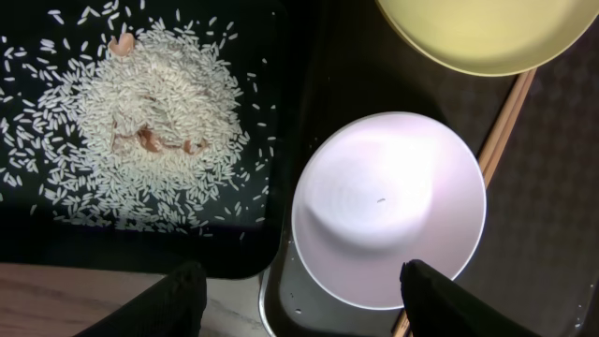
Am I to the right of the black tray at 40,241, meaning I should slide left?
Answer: yep
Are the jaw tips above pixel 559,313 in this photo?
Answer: yep
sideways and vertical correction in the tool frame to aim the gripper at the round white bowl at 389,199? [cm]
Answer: right 6.5 cm, then down 4.7 cm
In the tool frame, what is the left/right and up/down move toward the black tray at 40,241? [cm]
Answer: left 15.9 cm, then down 4.9 cm
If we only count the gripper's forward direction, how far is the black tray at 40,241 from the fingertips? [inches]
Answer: around 2.9 in
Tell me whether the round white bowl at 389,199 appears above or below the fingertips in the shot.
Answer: above
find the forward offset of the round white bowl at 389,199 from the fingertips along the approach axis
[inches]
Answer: around 4.7 in
